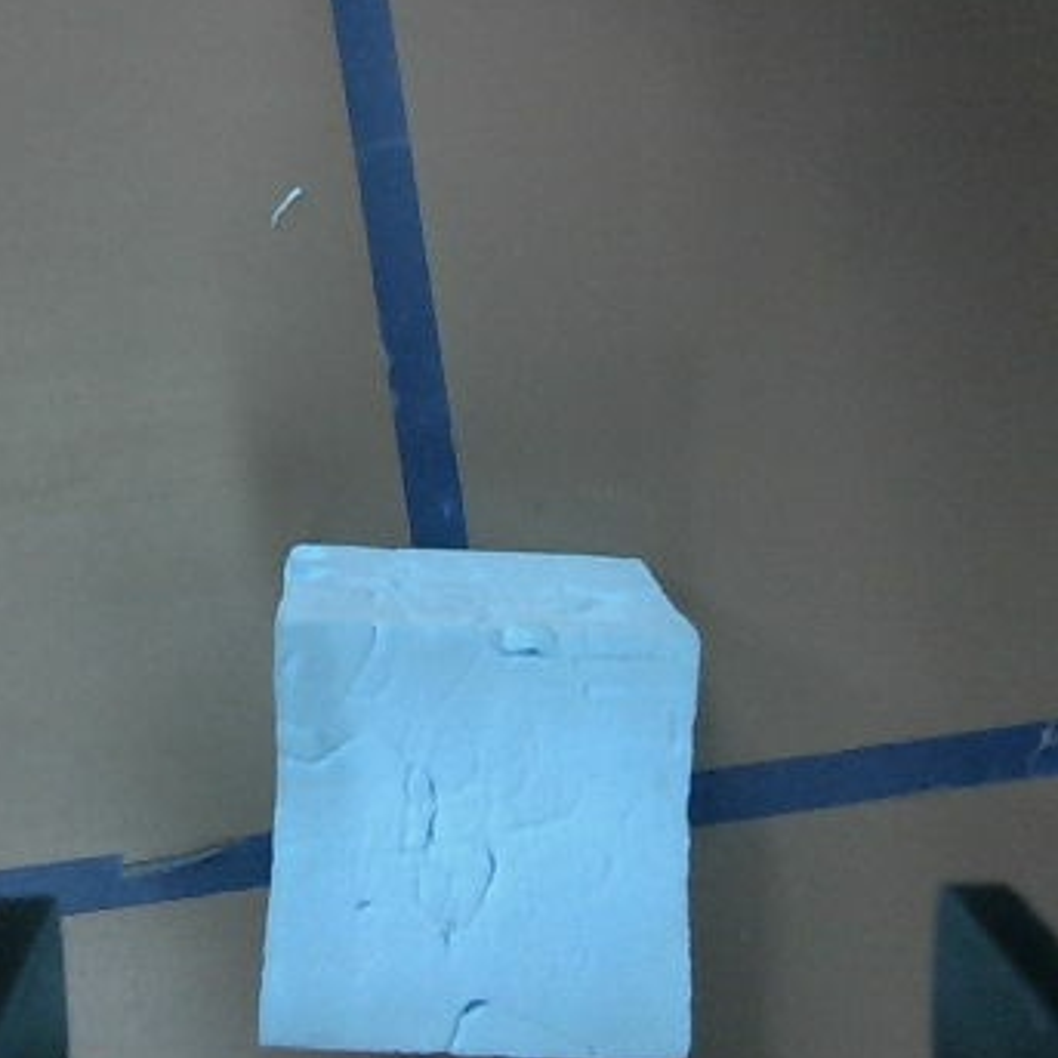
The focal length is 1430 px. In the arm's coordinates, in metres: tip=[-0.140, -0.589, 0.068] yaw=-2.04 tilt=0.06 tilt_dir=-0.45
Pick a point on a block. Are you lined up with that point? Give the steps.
Block: pixel (479, 809)
Spot straight below the gripper: (473, 822)
Offset right in the image ≈ 0.001 m
Offset up in the image ≈ 0.002 m
Image right, in the arm's axes = (cos(yaw), sin(yaw)) = (cos(-2.04), sin(-2.04)) = (-0.452, -0.892)
Image up, in the arm's axes = (-sin(yaw), cos(yaw)) = (0.892, -0.452)
Move = offset right · image right + offset up · image up = 0.001 · (-0.452, -0.892) + 0.002 · (0.892, -0.452) = (0.001, -0.002) m
Goal = tip + move = (-0.140, -0.589) + (0.001, -0.002) = (-0.139, -0.591) m
Length of the move = √(0.001² + (-0.002)²) = 0.002 m
Lined up (within 0.02 m)? 0.002 < 0.02, so yes
